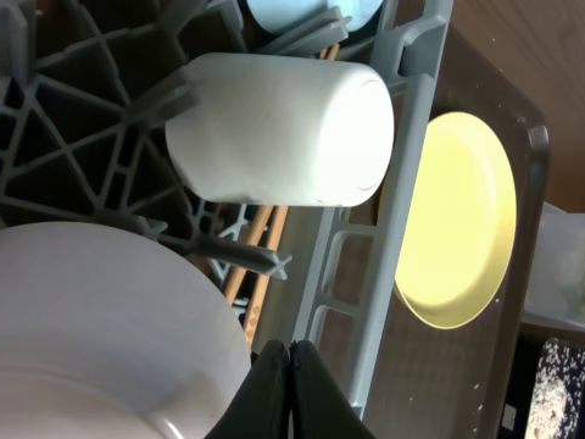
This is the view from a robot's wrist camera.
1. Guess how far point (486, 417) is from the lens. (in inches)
The camera is 16.6in from point (486, 417).
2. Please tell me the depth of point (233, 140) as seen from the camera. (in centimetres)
Depth: 16.4cm.
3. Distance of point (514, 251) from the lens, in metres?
Maybe 0.439m.
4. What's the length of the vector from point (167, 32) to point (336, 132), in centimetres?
Straight line: 11.3cm.
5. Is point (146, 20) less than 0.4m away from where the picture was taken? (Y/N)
Y
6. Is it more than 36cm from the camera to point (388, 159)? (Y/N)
N
